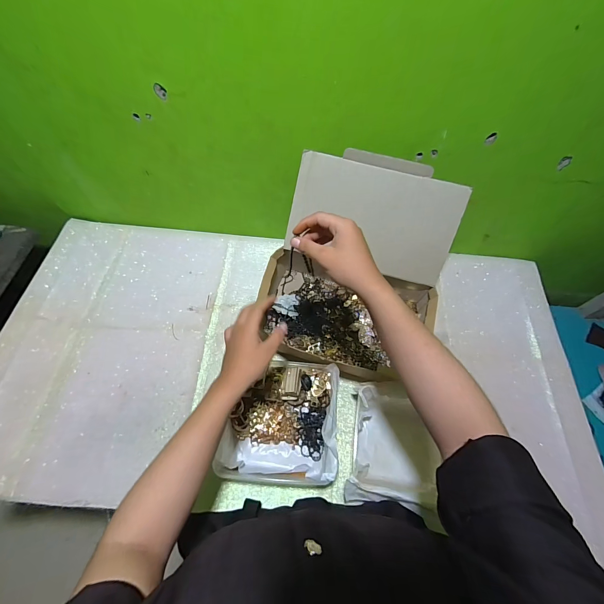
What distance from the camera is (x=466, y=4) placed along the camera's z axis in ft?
1.22

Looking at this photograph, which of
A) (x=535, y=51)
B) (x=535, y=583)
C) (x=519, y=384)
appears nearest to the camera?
(x=535, y=583)

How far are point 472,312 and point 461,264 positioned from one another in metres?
0.13

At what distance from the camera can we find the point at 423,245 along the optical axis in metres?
0.58

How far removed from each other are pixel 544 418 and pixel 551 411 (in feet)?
0.07

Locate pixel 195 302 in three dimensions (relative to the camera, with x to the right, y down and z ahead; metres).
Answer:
(-0.244, 0.001, 0.695)

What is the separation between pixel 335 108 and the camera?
1.613 feet

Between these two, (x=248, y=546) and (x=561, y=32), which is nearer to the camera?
(x=248, y=546)

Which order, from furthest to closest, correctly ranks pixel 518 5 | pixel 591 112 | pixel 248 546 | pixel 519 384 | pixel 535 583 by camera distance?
1. pixel 519 384
2. pixel 591 112
3. pixel 518 5
4. pixel 248 546
5. pixel 535 583

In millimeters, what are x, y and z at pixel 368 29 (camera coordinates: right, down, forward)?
(90, -368, 410)

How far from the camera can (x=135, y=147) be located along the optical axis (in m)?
0.59

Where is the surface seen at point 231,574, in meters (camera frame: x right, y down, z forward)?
(-0.052, 0.200, 0.223)

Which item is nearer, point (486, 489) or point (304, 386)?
point (486, 489)

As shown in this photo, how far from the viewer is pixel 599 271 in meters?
0.74

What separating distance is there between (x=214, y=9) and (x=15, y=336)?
692 millimetres

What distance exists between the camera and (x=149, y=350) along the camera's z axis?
63.9cm

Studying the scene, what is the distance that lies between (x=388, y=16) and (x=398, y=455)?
26.46 inches

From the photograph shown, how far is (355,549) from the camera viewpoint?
0.805ft

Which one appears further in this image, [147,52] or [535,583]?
[147,52]

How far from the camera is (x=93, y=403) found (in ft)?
1.90

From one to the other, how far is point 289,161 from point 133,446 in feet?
1.97

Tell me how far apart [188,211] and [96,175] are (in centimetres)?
20.2

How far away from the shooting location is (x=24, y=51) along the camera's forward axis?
46.3 cm
